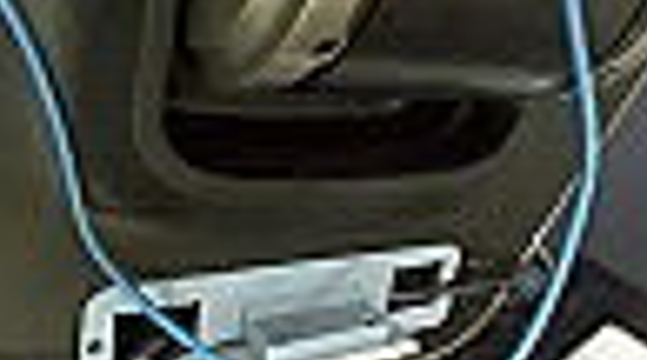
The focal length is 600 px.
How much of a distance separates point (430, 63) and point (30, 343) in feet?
0.600

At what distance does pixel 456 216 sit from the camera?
1.151ft

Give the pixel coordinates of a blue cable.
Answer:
(56,123)

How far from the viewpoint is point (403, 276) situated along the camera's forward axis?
339 millimetres

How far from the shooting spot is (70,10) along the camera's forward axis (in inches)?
7.51

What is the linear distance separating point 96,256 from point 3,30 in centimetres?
8.8

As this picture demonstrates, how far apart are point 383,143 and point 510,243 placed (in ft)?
0.426

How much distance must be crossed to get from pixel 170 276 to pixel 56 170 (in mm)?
71

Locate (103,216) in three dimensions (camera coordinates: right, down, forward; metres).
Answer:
(-0.085, 0.014, 0.224)

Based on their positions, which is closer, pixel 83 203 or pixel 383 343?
pixel 83 203

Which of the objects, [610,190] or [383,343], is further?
[610,190]

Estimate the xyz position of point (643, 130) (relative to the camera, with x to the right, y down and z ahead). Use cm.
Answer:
(56.5, -9.0, 112.4)

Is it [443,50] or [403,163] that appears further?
[403,163]

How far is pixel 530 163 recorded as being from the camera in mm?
369

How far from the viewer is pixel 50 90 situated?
0.636ft

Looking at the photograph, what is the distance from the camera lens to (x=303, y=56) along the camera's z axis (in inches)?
6.64

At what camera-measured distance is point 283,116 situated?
309 mm

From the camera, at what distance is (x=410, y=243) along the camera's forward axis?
337 mm
